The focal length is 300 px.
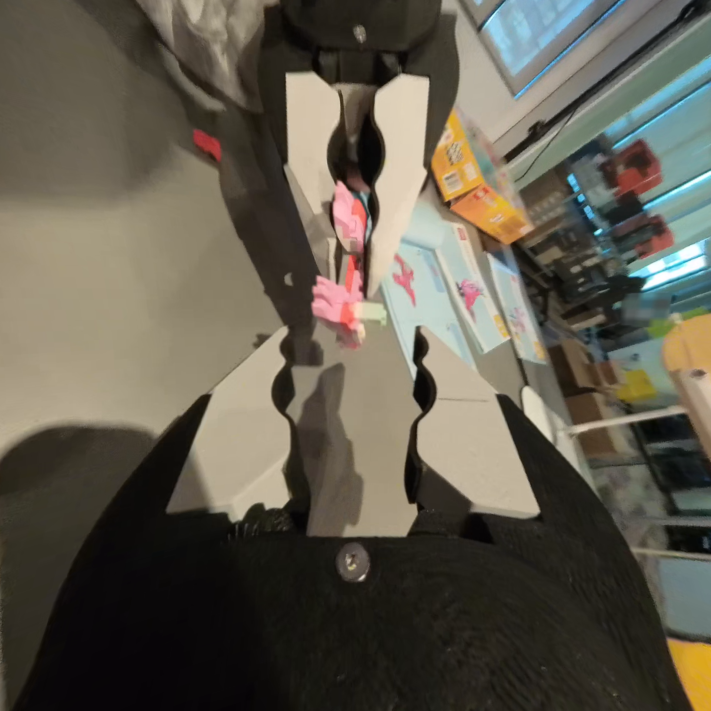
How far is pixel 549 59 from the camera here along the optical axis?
2.58 metres

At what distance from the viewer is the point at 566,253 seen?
3903mm

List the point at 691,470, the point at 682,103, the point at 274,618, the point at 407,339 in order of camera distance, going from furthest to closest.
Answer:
the point at 691,470 → the point at 682,103 → the point at 407,339 → the point at 274,618

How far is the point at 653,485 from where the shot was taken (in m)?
4.55

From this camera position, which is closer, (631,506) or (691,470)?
(631,506)

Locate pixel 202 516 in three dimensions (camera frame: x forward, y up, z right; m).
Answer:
(0.061, -0.033, -0.031)

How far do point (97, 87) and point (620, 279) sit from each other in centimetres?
402.8

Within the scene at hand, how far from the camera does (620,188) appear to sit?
3062mm

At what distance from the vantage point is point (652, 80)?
238.4cm

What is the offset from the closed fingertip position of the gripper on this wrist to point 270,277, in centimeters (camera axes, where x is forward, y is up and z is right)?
(4.4, 3.8, -5.6)

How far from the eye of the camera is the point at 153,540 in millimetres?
57

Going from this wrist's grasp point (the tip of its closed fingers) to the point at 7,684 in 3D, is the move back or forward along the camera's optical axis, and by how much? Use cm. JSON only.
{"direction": "back", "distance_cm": 6.8}

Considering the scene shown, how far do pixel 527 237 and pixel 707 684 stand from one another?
4237 millimetres

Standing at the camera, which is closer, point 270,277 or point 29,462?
point 29,462

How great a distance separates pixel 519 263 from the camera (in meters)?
3.72

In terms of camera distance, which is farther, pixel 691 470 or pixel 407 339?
pixel 691 470

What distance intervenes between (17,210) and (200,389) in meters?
0.10

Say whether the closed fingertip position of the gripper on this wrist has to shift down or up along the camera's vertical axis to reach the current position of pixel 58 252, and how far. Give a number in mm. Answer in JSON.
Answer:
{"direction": "up", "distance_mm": 30}

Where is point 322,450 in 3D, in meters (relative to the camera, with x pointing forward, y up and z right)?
(0.179, -0.057, -0.020)

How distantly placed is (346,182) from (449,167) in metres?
0.34

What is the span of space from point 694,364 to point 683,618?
427.0cm

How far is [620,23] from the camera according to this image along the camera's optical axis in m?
2.35

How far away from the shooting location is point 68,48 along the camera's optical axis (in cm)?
15.9

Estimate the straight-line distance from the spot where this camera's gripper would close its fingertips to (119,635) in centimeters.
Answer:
12.7

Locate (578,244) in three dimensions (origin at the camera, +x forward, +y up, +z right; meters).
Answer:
(3.832, 1.425, 2.871)

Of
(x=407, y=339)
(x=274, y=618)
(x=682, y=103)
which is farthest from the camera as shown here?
(x=682, y=103)

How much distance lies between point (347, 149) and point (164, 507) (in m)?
0.20
